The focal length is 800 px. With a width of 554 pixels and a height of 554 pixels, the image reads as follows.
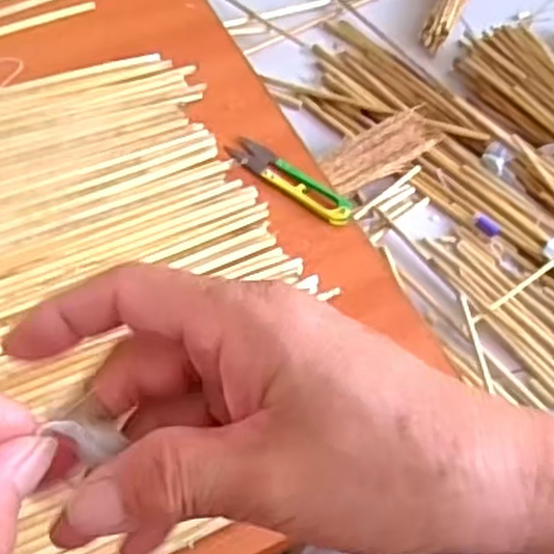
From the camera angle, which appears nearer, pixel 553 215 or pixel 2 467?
pixel 2 467

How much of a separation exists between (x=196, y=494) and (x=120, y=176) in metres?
0.463

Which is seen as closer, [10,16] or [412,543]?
[412,543]

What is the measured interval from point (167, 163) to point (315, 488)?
18.90 inches

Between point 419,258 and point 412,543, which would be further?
point 419,258

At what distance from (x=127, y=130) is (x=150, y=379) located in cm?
45.6

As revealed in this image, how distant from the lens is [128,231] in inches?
24.29

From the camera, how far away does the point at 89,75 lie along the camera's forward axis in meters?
0.699

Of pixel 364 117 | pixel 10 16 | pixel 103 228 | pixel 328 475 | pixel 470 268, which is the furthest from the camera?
pixel 364 117

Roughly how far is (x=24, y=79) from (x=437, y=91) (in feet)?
1.785

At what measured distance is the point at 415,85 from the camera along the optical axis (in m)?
1.040

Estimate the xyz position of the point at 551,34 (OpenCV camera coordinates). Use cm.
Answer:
(38.6, -34.1, 113.3)

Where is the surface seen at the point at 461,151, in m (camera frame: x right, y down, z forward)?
(0.224, -0.153, 0.983)

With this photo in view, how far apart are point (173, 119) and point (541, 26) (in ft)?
2.300

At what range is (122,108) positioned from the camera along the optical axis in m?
0.679

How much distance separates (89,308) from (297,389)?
0.070 m

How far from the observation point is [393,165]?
0.954 meters

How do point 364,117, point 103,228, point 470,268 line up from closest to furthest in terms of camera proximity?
point 103,228, point 470,268, point 364,117

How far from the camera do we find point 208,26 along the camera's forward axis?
0.750 meters

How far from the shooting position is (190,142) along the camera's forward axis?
66.6 centimetres

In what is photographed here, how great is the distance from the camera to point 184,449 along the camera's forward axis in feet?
0.718

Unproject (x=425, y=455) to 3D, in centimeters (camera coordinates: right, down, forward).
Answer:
(3.7, 4.5, 20.5)

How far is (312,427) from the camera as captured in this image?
0.690ft
